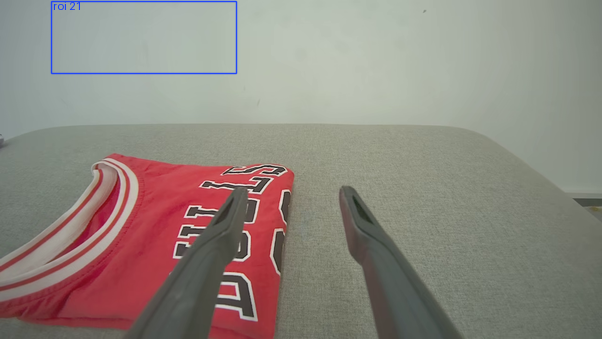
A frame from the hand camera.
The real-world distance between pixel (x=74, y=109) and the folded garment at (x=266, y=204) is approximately 78.7 centimetres.
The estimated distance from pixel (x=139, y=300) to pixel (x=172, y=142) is 28.2 centimetres.
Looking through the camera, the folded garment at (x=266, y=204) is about 20.8 centimetres away.
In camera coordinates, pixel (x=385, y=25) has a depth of 49.3 centimetres.
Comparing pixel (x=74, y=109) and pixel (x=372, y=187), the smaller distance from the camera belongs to pixel (x=372, y=187).
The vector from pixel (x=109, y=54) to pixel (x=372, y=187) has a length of 70.7 centimetres.
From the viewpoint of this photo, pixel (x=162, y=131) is 42.7 centimetres away.
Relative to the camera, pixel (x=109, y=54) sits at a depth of 55.0 centimetres.
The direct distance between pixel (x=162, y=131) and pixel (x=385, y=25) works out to 50.9 centimetres.
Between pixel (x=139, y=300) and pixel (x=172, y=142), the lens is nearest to pixel (x=139, y=300).
